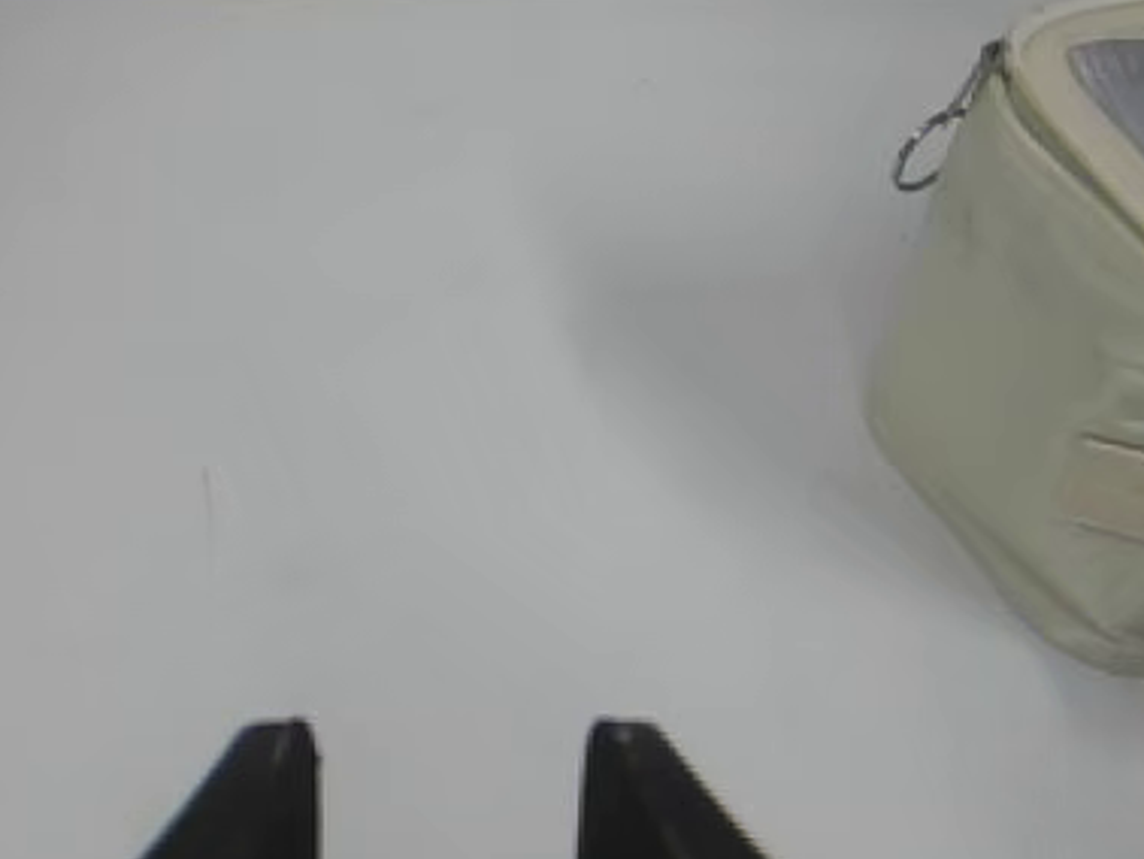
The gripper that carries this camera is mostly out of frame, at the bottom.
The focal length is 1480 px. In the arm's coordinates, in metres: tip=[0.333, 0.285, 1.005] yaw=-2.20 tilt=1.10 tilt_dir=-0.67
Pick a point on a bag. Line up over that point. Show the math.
Bag: pixel (1142, 376)
Where the gripper would land: below the image
Offset right in the image ≈ 0.173 m
Offset up in the image ≈ 0.187 m
Image right, in the arm's axes = (cos(yaw), sin(yaw)) = (cos(-2.20), sin(-2.20)) = (-0.589, -0.808)
Image up, in the arm's axes = (-sin(yaw), cos(yaw)) = (0.808, -0.589)
Move = offset right × image right + offset up × image up = 0.173 × (-0.589, -0.808) + 0.187 × (0.808, -0.589) = (0.049, -0.250) m
Target = tip + move = (0.333, 0.285) + (0.049, -0.250) = (0.382, 0.035) m
Length of the move = √(0.049² + (-0.250)²) = 0.255 m
Lined up to begin with (within 0.02 m)? 0.255 ≥ 0.02, so no
